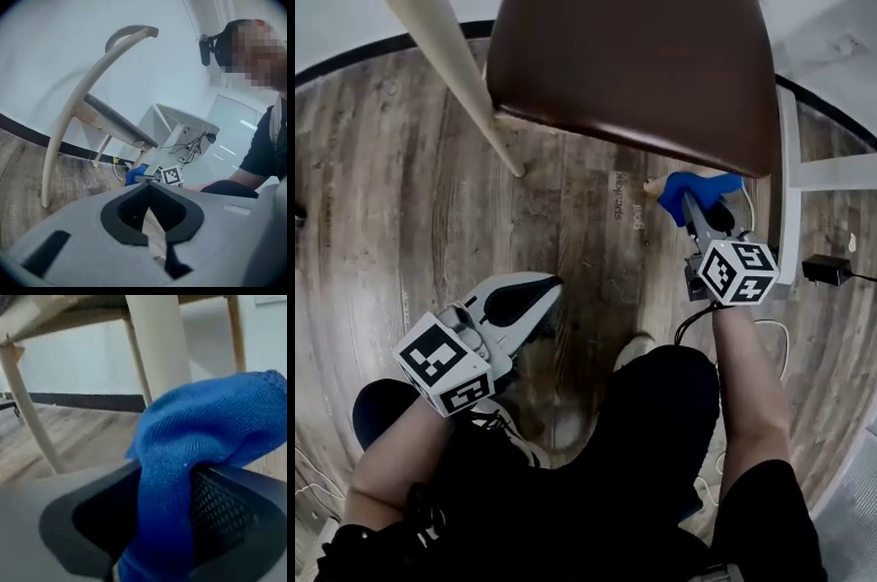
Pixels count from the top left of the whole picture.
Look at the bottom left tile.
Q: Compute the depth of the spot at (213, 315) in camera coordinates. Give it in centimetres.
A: About 37.4 centimetres from the camera.
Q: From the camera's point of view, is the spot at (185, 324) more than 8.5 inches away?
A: yes
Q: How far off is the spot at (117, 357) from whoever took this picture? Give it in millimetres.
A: Roughly 629 millimetres from the viewpoint.
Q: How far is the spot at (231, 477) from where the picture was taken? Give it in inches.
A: Approximately 3.1 inches.
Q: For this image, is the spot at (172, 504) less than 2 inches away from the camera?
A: no
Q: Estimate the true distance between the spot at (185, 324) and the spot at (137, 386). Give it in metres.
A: About 0.305 metres apart.
